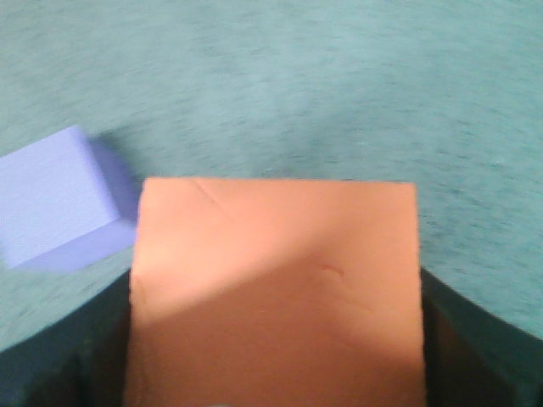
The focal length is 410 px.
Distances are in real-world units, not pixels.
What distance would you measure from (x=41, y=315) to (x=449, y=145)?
11.32 inches

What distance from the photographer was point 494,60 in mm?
289

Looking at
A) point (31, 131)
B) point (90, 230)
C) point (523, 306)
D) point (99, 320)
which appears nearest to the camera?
point (99, 320)

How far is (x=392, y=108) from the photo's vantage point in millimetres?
287

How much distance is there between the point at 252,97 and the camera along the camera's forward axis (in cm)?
29.7

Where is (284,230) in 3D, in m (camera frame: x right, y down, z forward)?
(0.003, 0.010, 0.092)

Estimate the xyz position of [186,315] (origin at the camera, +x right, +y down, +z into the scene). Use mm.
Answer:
(-18, 27, 87)

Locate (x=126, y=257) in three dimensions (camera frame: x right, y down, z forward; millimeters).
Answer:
(-96, 48, 275)

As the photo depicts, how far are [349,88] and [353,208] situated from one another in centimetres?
21.5

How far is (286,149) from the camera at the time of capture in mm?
286

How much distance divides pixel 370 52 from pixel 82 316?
27.0 cm

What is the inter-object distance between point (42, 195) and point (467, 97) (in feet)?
0.888

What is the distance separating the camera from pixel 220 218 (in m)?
0.093

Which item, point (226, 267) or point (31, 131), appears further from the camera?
point (31, 131)

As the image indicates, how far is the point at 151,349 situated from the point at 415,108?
25.0cm

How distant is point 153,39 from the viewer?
313 mm

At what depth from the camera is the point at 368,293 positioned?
88mm

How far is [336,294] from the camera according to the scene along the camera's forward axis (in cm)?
8.8

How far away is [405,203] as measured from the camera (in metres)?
0.094

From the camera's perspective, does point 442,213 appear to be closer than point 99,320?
No

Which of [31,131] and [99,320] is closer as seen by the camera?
[99,320]

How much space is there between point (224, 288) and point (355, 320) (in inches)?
1.10

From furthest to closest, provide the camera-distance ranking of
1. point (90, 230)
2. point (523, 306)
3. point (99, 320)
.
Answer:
point (523, 306) → point (90, 230) → point (99, 320)
